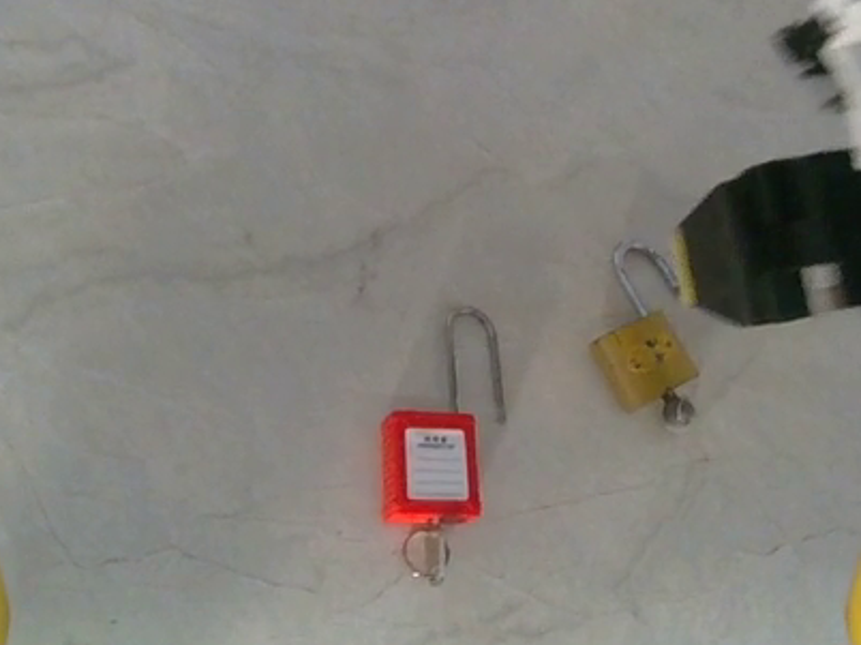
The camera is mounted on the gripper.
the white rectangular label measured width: 2.7cm.
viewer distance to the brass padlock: 41.7cm.
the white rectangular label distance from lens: 36.0cm.
